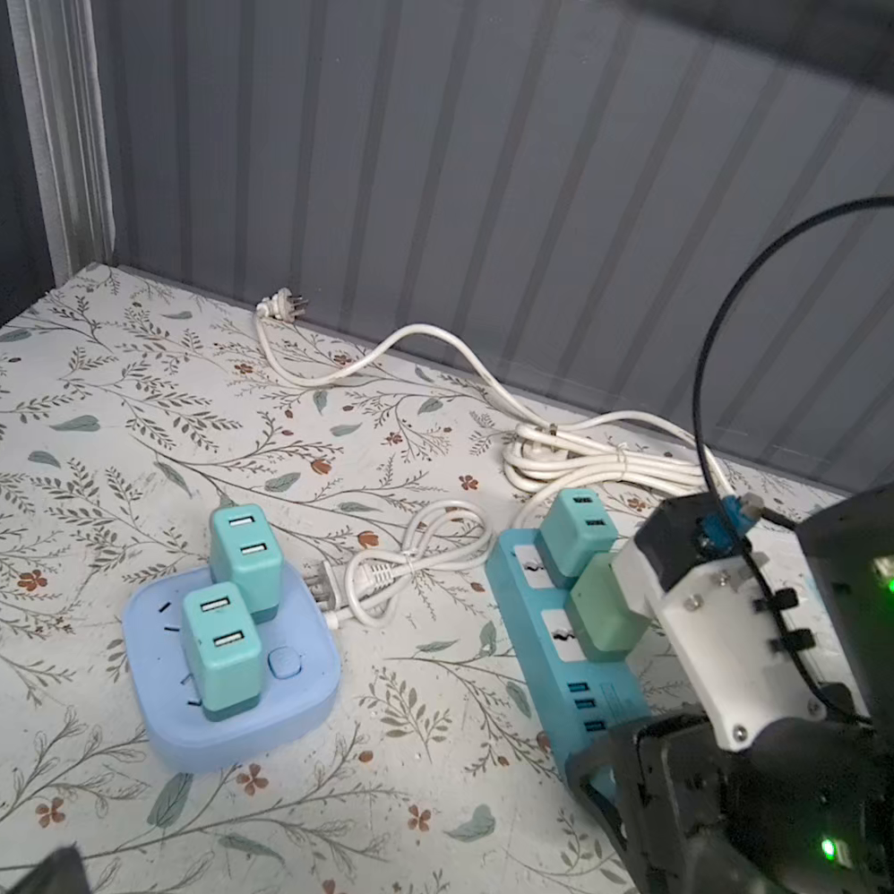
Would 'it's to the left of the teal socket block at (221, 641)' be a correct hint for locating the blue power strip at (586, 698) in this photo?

no

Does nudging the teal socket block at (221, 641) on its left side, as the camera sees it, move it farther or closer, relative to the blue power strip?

closer

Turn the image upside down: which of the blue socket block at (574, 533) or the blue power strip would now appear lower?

the blue socket block

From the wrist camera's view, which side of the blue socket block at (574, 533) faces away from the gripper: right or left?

right

